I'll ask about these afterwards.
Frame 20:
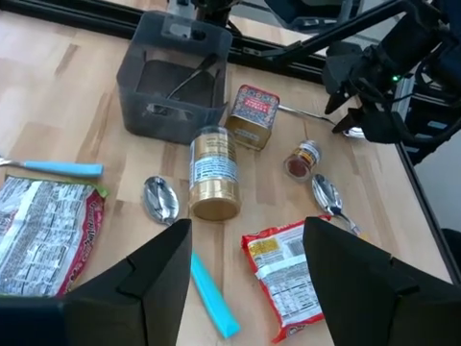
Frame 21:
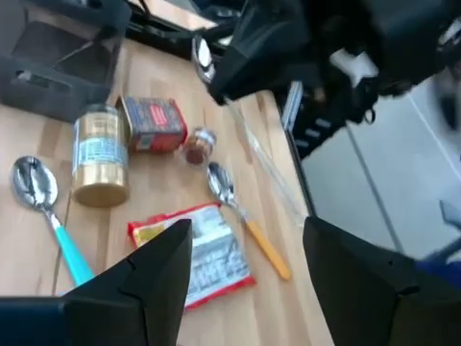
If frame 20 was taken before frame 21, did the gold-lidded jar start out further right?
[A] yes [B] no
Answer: [A] yes
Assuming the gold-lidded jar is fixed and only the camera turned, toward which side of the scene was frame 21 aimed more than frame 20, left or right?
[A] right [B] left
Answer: [A] right
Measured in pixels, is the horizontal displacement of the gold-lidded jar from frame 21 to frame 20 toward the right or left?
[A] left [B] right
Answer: [B] right
